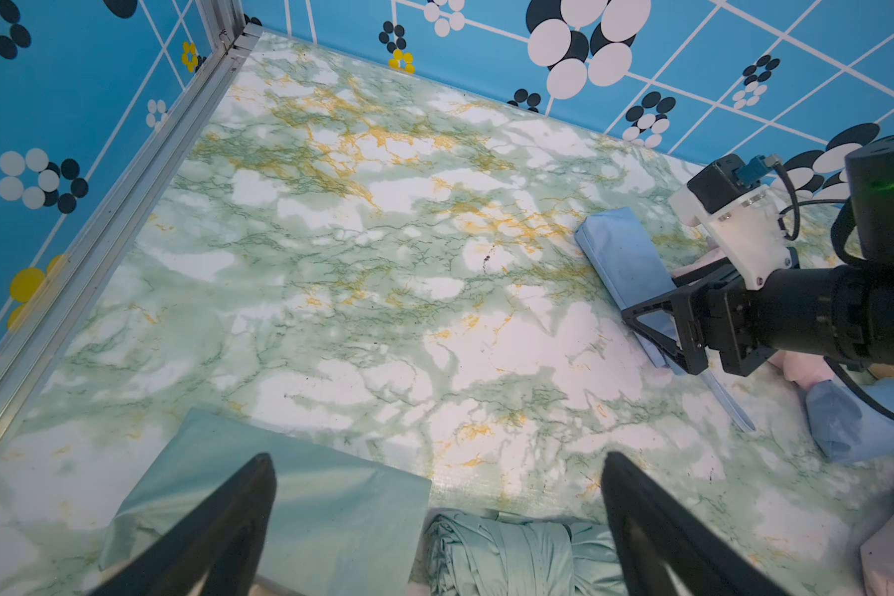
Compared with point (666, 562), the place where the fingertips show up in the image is higher.
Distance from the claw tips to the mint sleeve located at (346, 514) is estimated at 15.2 centimetres.
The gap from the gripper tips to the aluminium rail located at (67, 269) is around 40.2 centimetres.
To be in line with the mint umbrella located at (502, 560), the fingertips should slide 4.6 centimetres right.
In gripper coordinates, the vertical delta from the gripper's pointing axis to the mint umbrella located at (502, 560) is 16.4 centimetres down.
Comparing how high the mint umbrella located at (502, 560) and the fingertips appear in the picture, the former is lower.
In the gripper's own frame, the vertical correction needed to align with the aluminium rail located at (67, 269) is 4.2 centimetres down.
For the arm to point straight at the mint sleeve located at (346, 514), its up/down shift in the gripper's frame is 12.8 centimetres down.
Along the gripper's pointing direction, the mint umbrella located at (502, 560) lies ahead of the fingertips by 5.6 centimetres.
